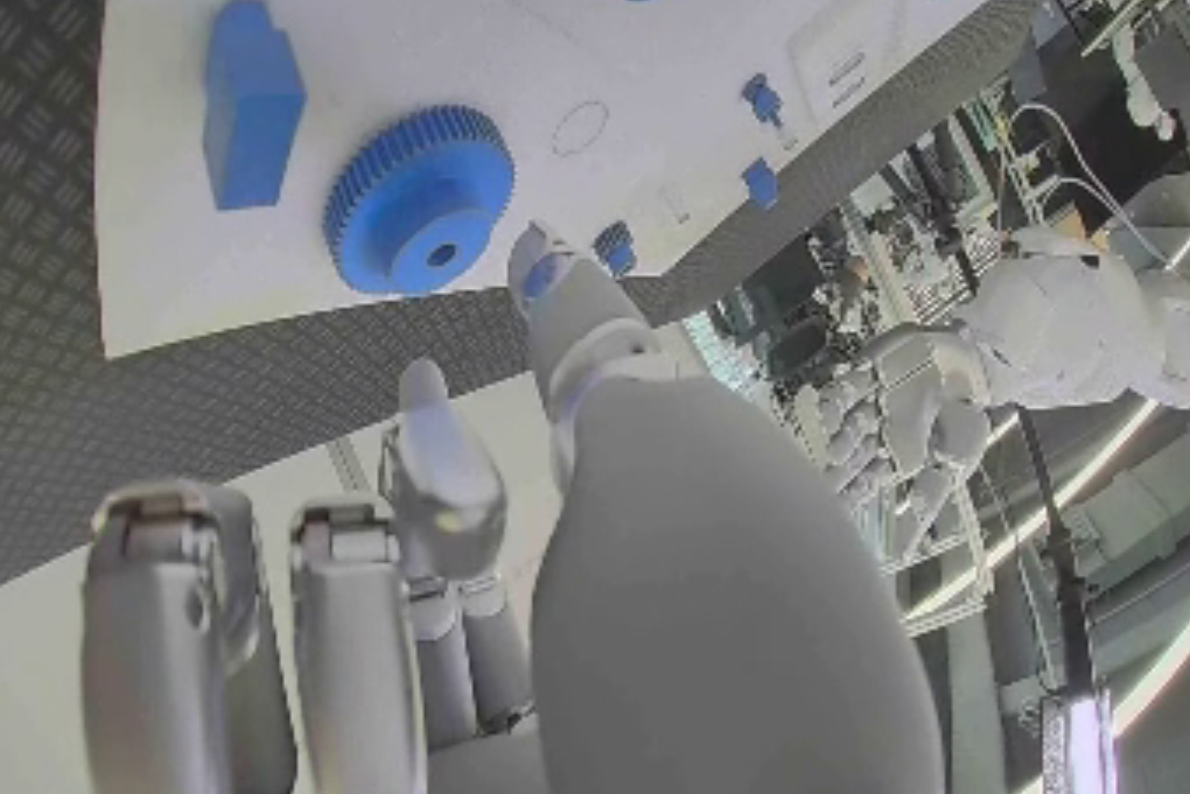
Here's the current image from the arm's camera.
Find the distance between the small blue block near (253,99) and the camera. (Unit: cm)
5.5 centimetres from the camera.

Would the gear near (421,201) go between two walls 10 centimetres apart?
Yes

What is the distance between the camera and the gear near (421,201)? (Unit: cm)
I'd estimate 11.6 centimetres.

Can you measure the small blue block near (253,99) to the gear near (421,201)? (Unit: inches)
About 2.5 inches apart.

